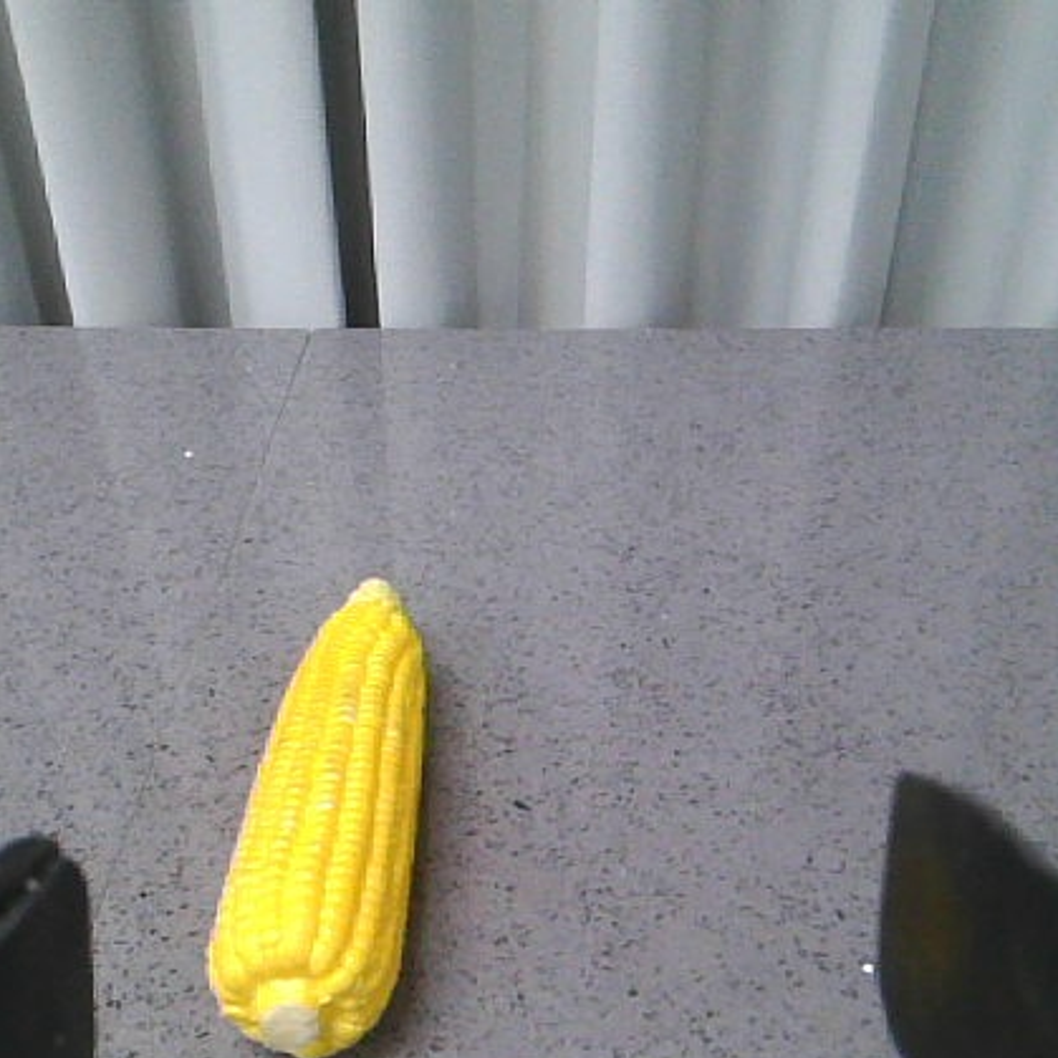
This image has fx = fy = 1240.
To grasp the corn near (306,945), the gripper must open about 0.05 m.
The image puts the corn near (306,945) at a depth of 0.30 m.
